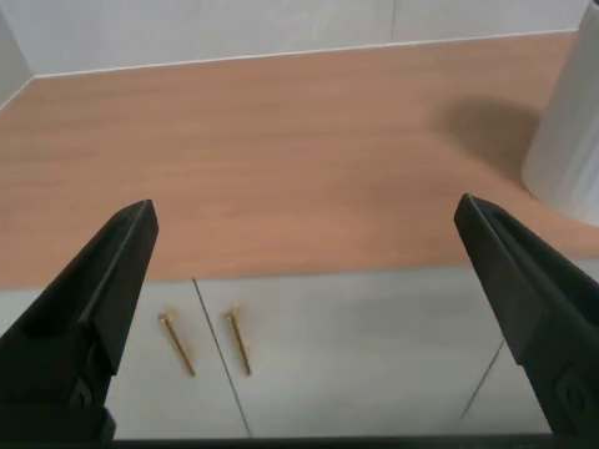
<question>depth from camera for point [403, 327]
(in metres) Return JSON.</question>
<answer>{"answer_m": 0.50}</answer>
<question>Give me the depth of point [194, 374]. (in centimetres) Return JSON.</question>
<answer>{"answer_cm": 56}</answer>
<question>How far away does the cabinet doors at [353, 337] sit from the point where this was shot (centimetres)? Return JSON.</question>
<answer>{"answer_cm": 51}</answer>
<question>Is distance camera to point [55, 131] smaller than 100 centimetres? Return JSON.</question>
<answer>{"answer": true}</answer>
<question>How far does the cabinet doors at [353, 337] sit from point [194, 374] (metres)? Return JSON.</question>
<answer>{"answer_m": 0.23}</answer>
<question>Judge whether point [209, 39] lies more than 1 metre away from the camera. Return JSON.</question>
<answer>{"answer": false}</answer>
